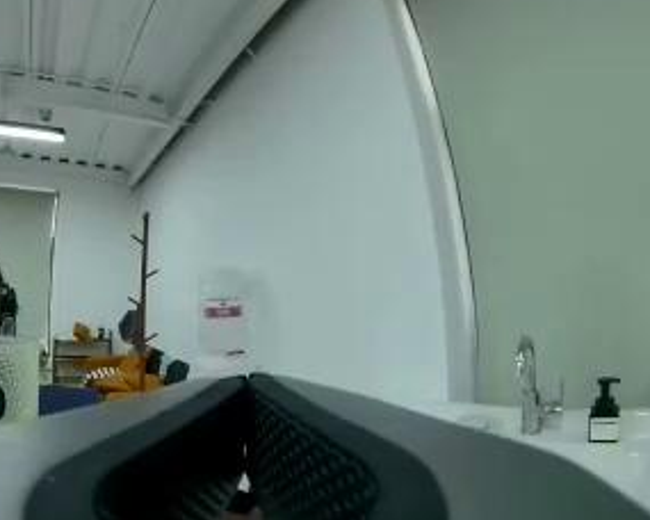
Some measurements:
How far does the camera sit from the point at (240,133) (m)?
Answer: 2.6 meters
Which has the larger distance to the camera, the point at (99,19) or the point at (44,131)?
Answer: the point at (44,131)
What's the depth to the point at (372,315) (m)?
Answer: 1.7 meters
Depth estimate for the point at (370,249), please. (in m)
Answer: 1.7 meters
distance the point at (99,19) and the point at (249,23)
(in m)
Answer: 1.2 meters
I'd like to know the distance between the point at (370,249) and the point at (44,131). (in m)
Answer: 3.5 meters
